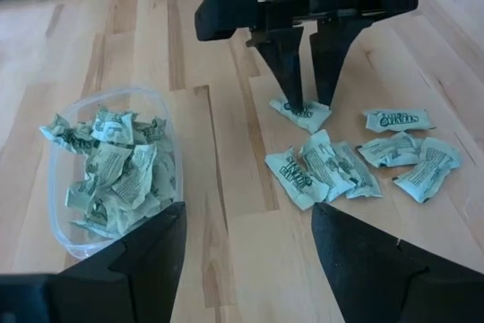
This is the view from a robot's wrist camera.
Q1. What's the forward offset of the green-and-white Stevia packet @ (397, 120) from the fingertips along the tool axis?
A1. 0.159 metres

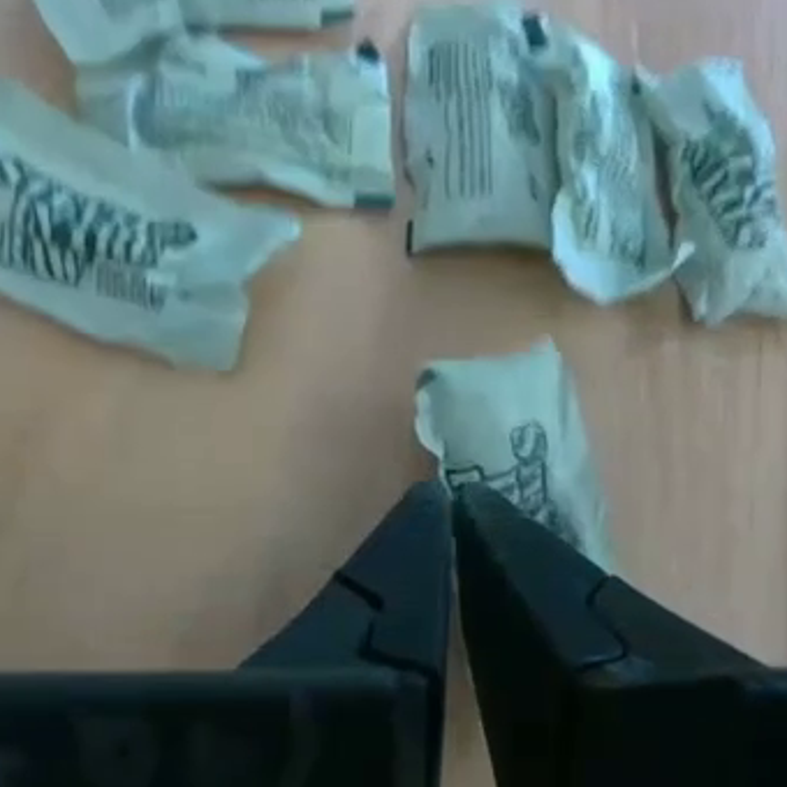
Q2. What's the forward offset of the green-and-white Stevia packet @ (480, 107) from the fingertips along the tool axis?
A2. 0.043 metres

